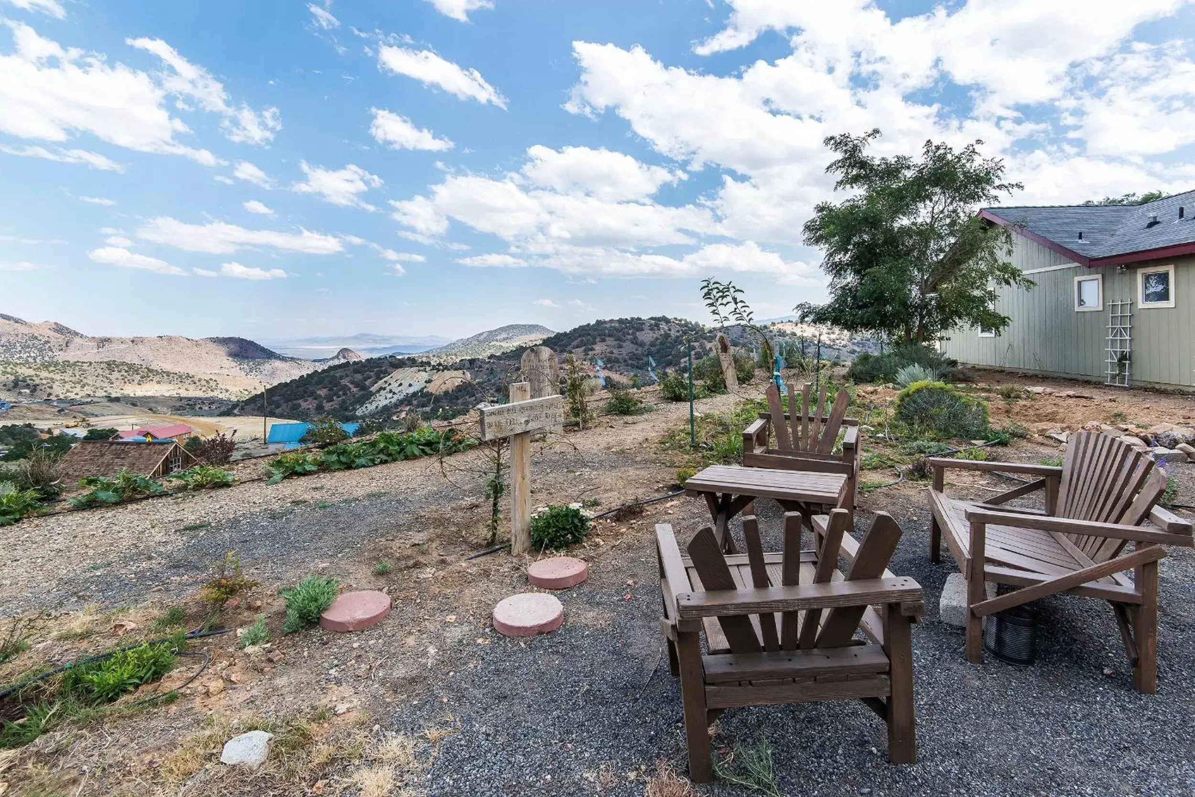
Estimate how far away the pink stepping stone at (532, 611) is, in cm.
282.6
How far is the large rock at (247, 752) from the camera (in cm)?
192.7
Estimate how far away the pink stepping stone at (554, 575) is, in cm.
330.9
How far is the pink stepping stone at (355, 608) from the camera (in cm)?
293.0
